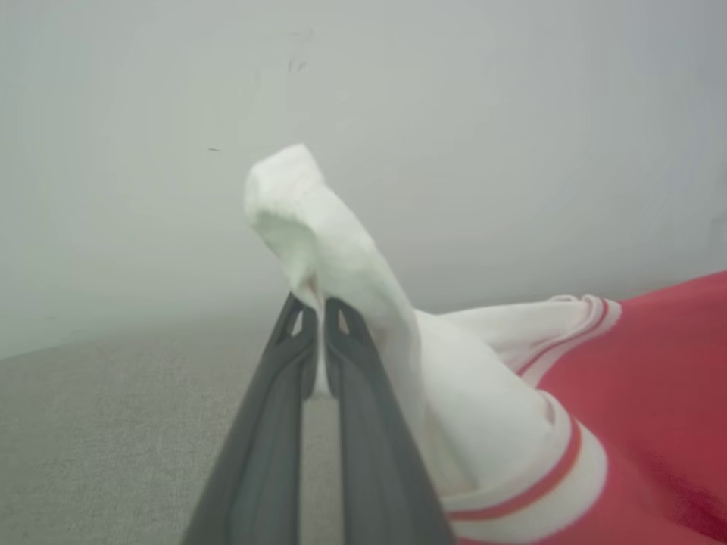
Query: What's the distance from my viewpoint to the spot at (331, 151)? Use a full sentence.
Result: From where the picture was taken, the spot at (331, 151) is about 468 mm away.
Query: Depth to the spot at (79, 53), please. Use a full sentence.
Result: The estimated depth of the spot at (79, 53) from the camera is 365 mm.
Query: Depth of the spot at (49, 403) from the viewer? Use a full sentence.
Result: From the lens, the spot at (49, 403) is about 296 mm away.
Query: Find the depth of the spot at (459, 238). Use a full sentence.
Result: From the lens, the spot at (459, 238) is about 565 mm away.
Query: How far from the camera would you say the spot at (453, 83) is? Use a full sentence.
Result: The estimated depth of the spot at (453, 83) from the camera is 456 mm.
